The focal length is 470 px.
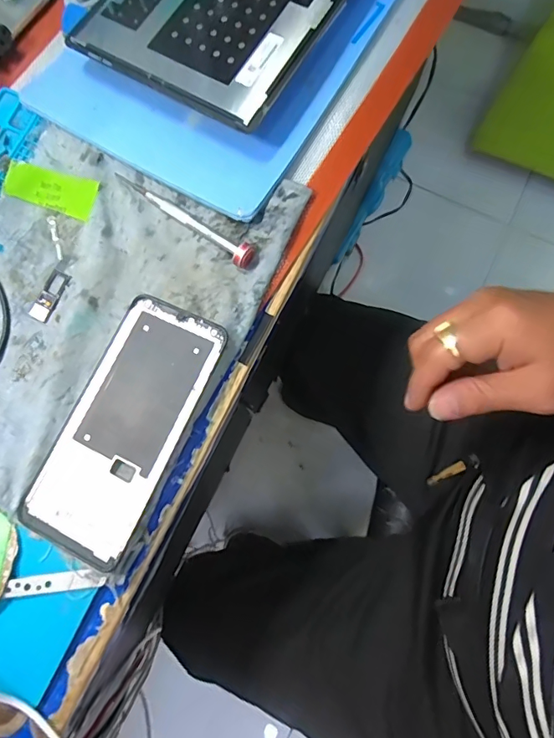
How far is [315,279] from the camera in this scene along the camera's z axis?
66.1 centimetres

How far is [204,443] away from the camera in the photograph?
0.320 meters

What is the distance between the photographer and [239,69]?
0.308 m

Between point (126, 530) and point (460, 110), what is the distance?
4.387 feet

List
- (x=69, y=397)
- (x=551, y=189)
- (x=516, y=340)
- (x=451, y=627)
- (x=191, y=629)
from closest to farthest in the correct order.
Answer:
(x=516, y=340) → (x=69, y=397) → (x=451, y=627) → (x=191, y=629) → (x=551, y=189)

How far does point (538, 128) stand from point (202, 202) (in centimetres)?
103.7

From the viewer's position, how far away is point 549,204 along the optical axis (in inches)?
46.04

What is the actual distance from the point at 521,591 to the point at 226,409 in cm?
22.7

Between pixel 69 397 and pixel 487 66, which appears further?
pixel 487 66

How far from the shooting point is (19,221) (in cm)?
33.1

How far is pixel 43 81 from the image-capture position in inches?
13.36

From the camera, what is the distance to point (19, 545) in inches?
11.84

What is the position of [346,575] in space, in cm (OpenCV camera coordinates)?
(7.4, 21.6, 53.9)

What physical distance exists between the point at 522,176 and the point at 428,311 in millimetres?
421

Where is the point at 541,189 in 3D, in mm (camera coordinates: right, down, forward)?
(672, -462, 1171)

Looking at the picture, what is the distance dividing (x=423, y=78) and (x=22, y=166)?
47.6 centimetres

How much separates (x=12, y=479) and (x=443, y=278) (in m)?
1.237

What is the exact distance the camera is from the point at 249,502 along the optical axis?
108.8cm

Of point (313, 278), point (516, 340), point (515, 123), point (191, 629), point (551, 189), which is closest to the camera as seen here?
point (516, 340)

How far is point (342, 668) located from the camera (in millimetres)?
498

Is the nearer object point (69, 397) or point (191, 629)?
point (69, 397)

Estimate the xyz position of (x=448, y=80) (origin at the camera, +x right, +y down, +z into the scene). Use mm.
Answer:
(482, -812, 1244)

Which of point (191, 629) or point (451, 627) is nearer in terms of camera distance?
point (451, 627)
